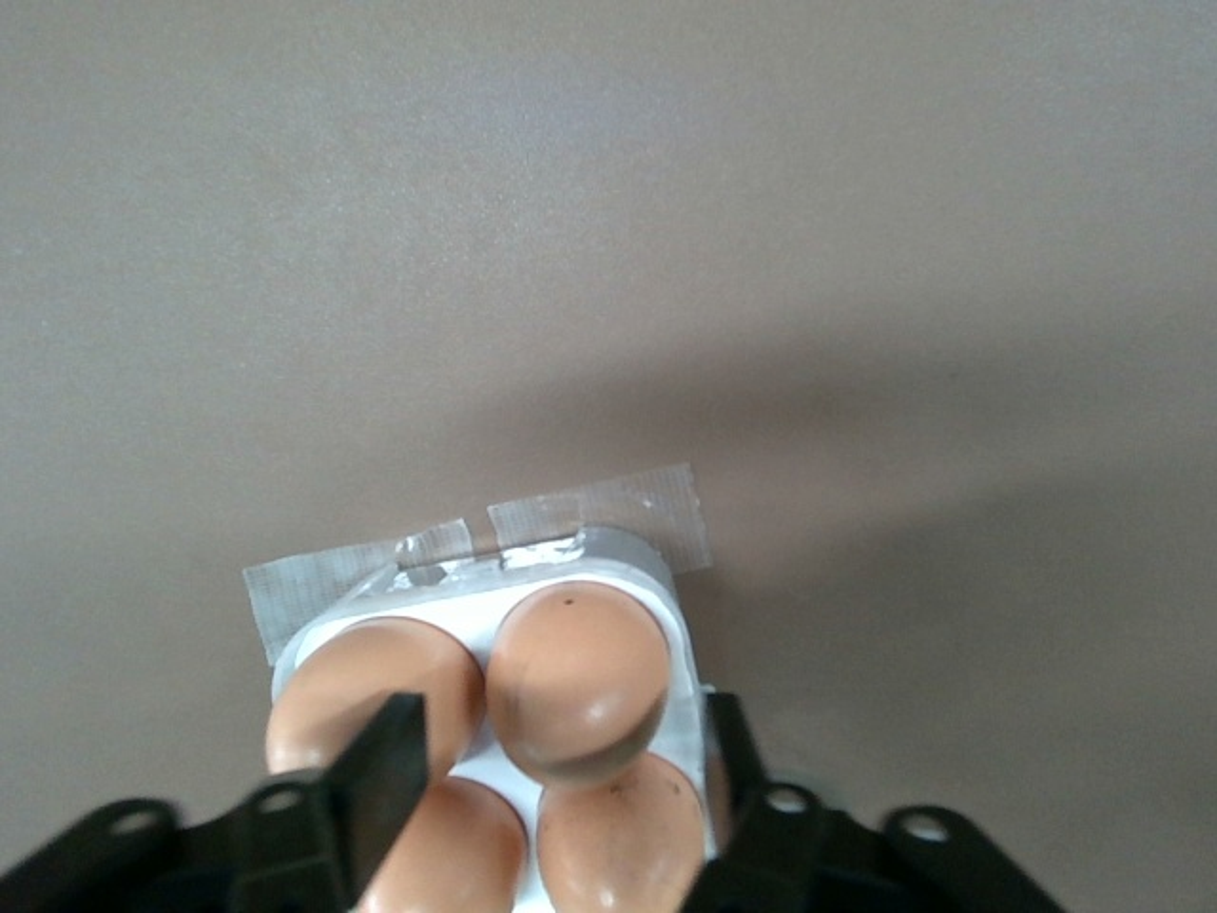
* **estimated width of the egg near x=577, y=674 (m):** 0.040
